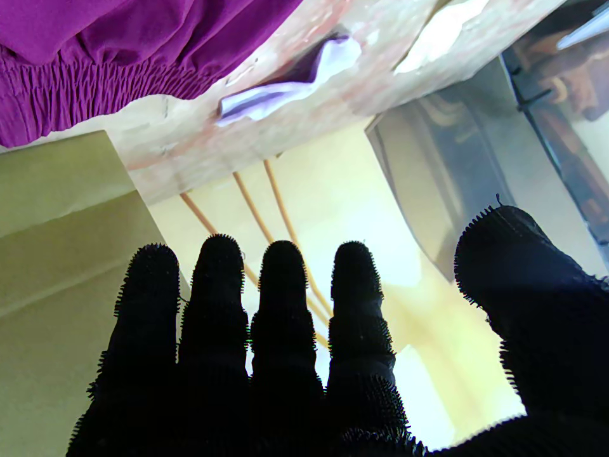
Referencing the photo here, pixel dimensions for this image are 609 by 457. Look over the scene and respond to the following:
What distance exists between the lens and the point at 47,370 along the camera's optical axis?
0.200 meters

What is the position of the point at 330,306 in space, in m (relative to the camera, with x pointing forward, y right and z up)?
(0.604, 0.044, -0.135)

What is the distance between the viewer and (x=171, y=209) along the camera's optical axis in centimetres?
53.4

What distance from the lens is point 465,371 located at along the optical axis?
2.214 ft

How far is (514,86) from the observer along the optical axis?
97.4 cm

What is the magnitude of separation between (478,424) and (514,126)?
2.405 ft

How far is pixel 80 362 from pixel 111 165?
0.146 metres

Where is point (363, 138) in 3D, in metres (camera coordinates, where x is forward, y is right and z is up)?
(0.728, 0.121, 0.186)

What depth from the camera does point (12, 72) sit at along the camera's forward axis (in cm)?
16.6

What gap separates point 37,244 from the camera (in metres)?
0.223

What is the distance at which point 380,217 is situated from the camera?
718 millimetres

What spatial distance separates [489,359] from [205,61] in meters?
0.758

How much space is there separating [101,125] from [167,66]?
86mm

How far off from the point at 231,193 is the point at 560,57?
5.835 feet

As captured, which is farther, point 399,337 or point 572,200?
point 572,200

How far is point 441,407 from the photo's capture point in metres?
0.617

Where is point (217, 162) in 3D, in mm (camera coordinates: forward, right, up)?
(486, -124, 93)

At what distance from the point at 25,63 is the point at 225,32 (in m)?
0.110

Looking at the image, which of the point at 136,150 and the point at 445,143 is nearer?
the point at 136,150

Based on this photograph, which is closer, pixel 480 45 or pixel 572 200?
pixel 480 45

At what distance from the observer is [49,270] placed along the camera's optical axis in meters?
0.221

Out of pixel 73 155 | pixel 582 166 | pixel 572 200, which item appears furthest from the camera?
pixel 582 166

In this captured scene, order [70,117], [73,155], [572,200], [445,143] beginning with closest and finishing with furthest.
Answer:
[70,117]
[73,155]
[445,143]
[572,200]
